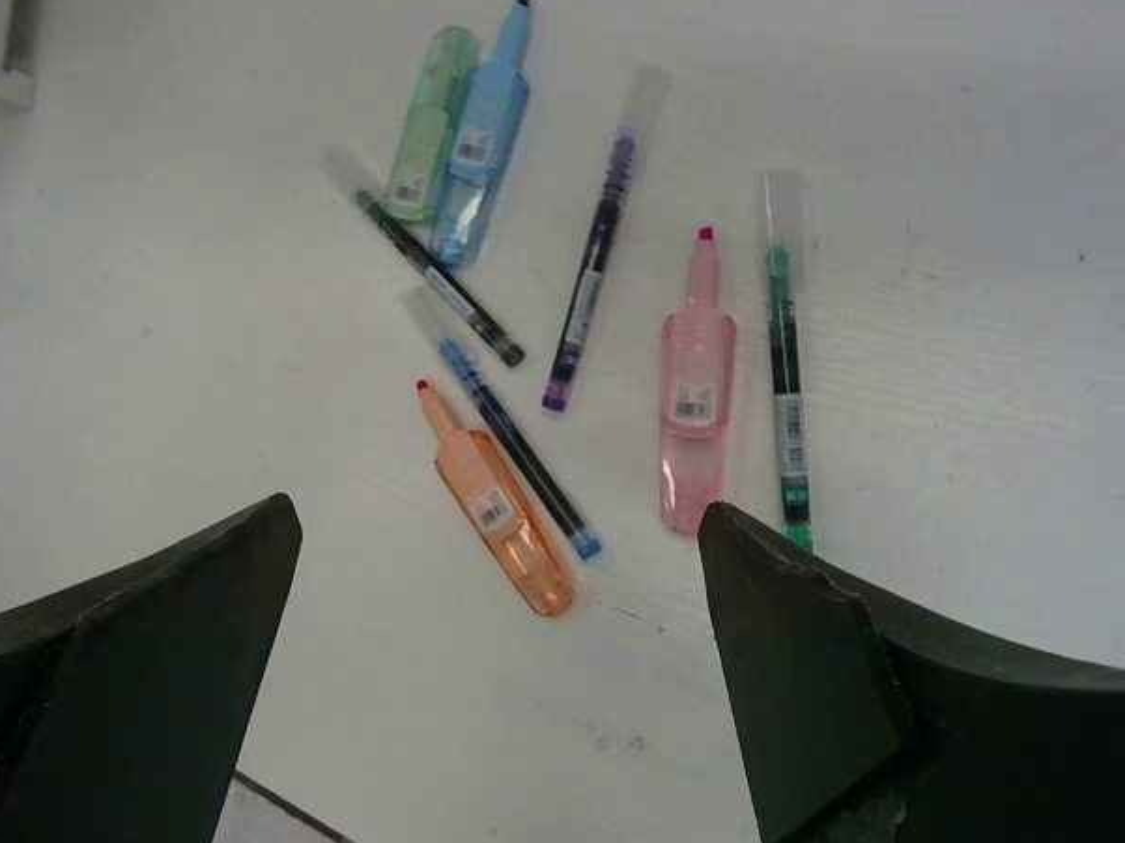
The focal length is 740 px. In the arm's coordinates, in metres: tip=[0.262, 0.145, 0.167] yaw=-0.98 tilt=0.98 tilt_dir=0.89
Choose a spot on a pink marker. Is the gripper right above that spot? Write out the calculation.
Pink marker: at (696, 397)
Spot straight below the gripper: (661, 495)
Gap right in the image ≈ 0.015 m
Gap up in the image ≈ 0.037 m
Image right, in the arm's axes = (cos(yaw), sin(yaw)) = (cos(-0.98), sin(-0.98)) = (0.557, -0.830)
Image up, in the arm's axes = (-sin(yaw), cos(yaw)) = (0.830, 0.557)
Move = gap right * image right + gap up * image up = 0.015 * (0.557, -0.830) + 0.037 * (0.830, 0.557) = (0.039, 0.008) m
New position = tip + move = (0.262, 0.145) + (0.039, 0.008) = (0.301, 0.153) m
Length of the move = sqrt(0.039^2 + 0.008^2) = 0.040 m
Lined up (within 0.02 m)? 0.040 >= 0.02, so no
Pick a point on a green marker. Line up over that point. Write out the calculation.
Green marker: at (428, 128)
Spot straight below the gripper: (661, 495)
Gap right in the image ≈ -0.099 m
Gap up in the image ≈ 0.157 m
Image right, in the arm's axes = (cos(yaw), sin(yaw)) = (cos(-0.98), sin(-0.98)) = (0.557, -0.830)
Image up, in the arm's axes = (-sin(yaw), cos(yaw)) = (0.830, 0.557)
Move = gap right * image right + gap up * image up = -0.099 * (0.557, -0.830) + 0.157 * (0.830, 0.557) = (0.075, 0.170) m
New position = tip + move = (0.262, 0.145) + (0.075, 0.170) = (0.337, 0.315) m
Length of the move = sqrt(0.075^2 + 0.170^2) = 0.186 m
Already lined up (within 0.02 m)? 0.186 >= 0.02, so no
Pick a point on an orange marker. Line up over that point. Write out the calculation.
Orange marker: at (499, 509)
Spot straight below the gripper: (661, 495)
Gap right in the image ≈ -0.065 m
Gap up in the image ≈ -0.008 m
Image right, in the arm's axes = (cos(yaw), sin(yaw)) = (cos(-0.98), sin(-0.98)) = (0.557, -0.830)
Image up, in the arm's axes = (-sin(yaw), cos(yaw)) = (0.830, 0.557)
Move = gap right * image right + gap up * image up = -0.065 * (0.557, -0.830) + (-0.008) * (0.830, 0.557) = (-0.043, 0.049) m
New position = tip + move = (0.262, 0.145) + (-0.043, 0.049) = (0.219, 0.194) m
Length of the move = sqrt((-0.043)^2 + 0.049^2) = 0.065 m
Already lined up (within 0.02 m)? 0.065 >= 0.02, so no
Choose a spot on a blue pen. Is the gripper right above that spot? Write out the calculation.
Blue pen: at (512, 438)
Spot straight below the gripper: (661, 495)
Gap right in the image ≈ -0.062 m
Gap up in the image ≈ 0.022 m
Image right, in the arm's axes = (cos(yaw), sin(yaw)) = (cos(-0.98), sin(-0.98)) = (0.557, -0.830)
Image up, in the arm's axes = (-sin(yaw), cos(yaw)) = (0.830, 0.557)
Move = gap right * image right + gap up * image up = -0.062 * (0.557, -0.830) + 0.022 * (0.830, 0.557) = (-0.016, 0.064) m
New position = tip + move = (0.262, 0.145) + (-0.016, 0.064) = (0.246, 0.209) m
Length of the move = sqrt((-0.016)^2 + 0.064^2) = 0.066 m
Lined up (within 0.02 m)? 0.066 >= 0.02, so no
